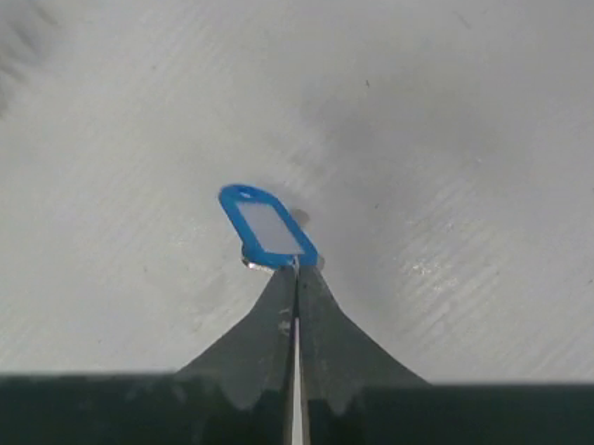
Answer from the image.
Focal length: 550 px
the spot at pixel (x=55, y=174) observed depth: 235 millimeters
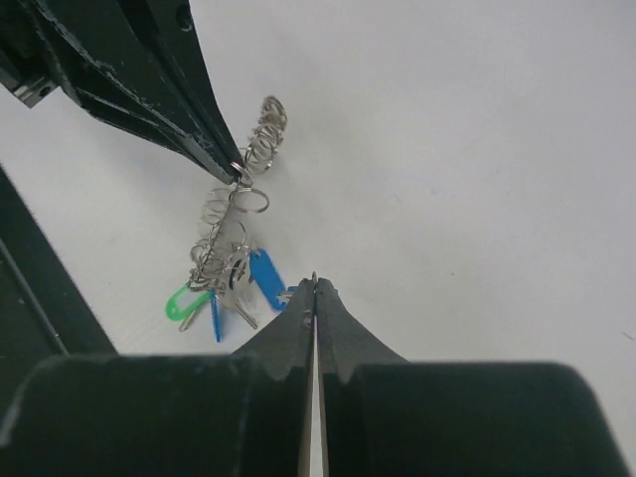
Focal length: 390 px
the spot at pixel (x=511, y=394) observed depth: 32 millimeters
